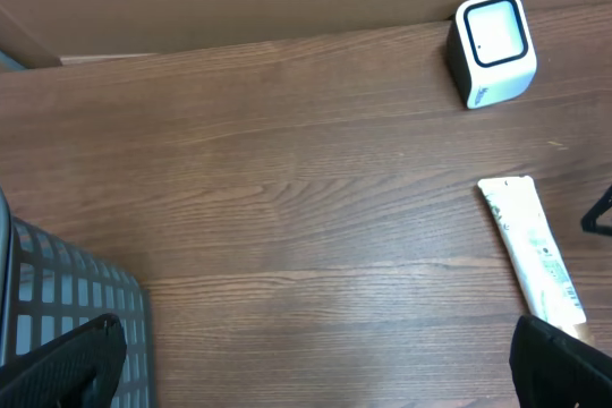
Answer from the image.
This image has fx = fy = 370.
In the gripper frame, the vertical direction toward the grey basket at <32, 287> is down.
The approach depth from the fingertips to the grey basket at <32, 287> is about 5.7 inches.
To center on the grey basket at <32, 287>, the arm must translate left.
